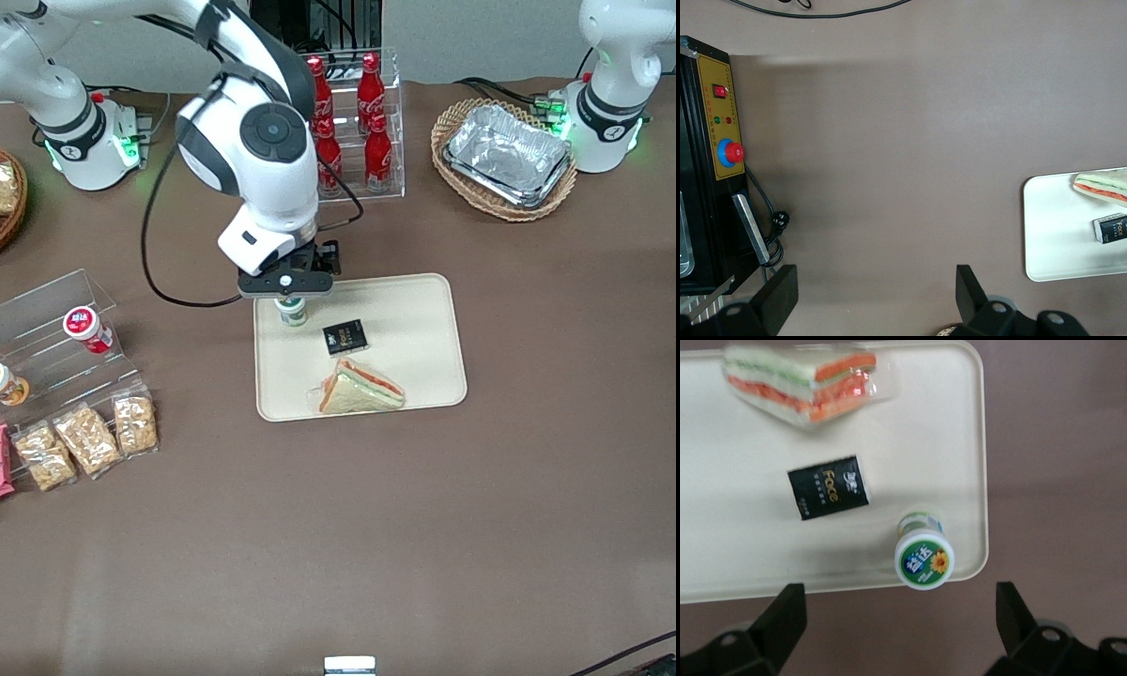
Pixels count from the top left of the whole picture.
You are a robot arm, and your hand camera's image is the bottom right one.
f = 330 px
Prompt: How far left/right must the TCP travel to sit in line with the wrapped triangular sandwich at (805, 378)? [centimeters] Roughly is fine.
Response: 8 centimeters to the left

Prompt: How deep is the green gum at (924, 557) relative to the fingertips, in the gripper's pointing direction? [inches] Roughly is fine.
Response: 5 inches

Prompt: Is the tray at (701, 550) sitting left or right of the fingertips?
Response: left

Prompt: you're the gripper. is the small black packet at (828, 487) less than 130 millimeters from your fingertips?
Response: nope

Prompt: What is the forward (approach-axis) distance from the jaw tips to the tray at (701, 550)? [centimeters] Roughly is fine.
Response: 20 centimeters

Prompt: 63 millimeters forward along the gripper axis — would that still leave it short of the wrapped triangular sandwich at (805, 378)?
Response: yep

